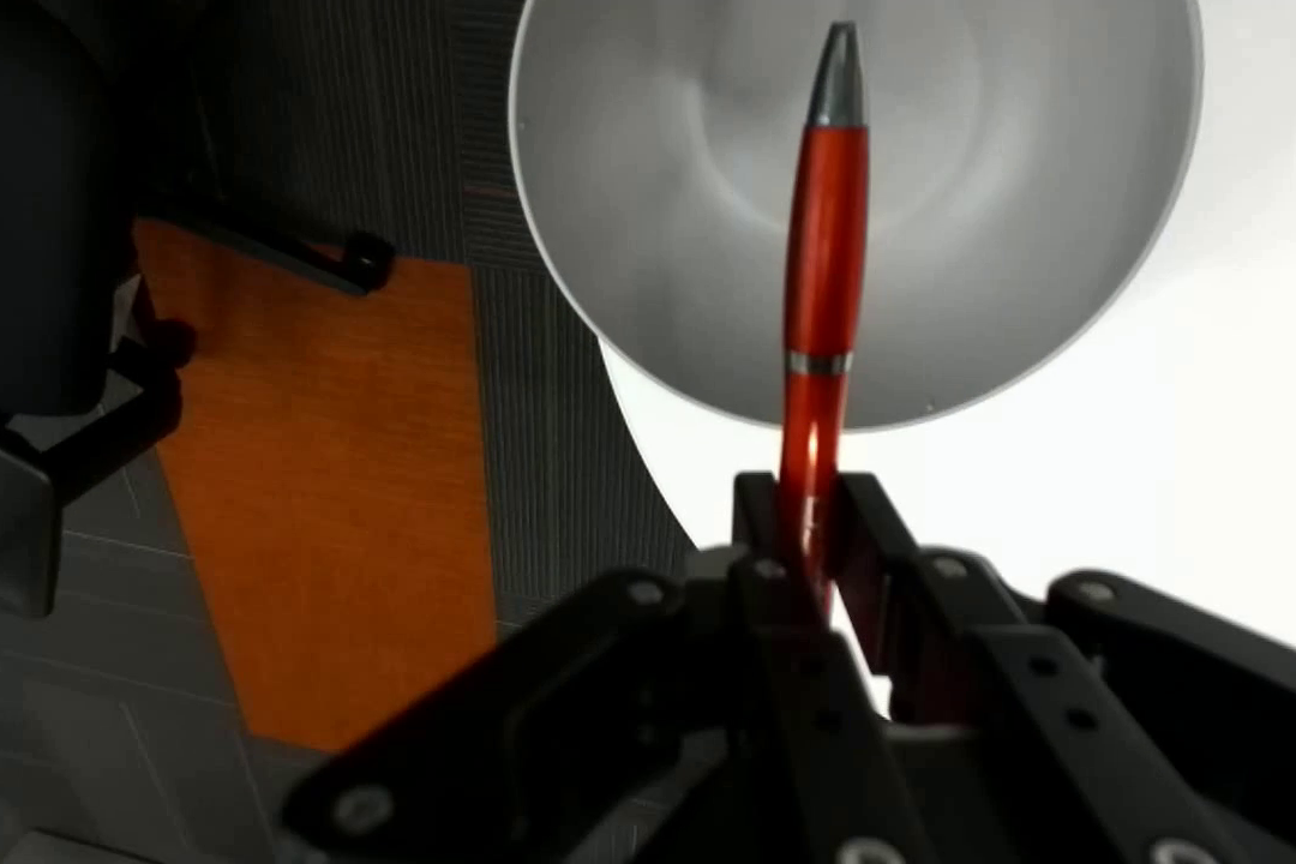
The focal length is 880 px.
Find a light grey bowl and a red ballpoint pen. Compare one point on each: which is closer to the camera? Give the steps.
Light grey bowl: at (1021, 277), depth ≈ 27.1 cm
Red ballpoint pen: at (825, 241), depth ≈ 15.1 cm
Compare the depths: 15.1 < 27.1
Answer: red ballpoint pen
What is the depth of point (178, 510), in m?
1.553
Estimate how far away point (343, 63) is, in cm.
104.3
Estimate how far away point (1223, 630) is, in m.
0.112
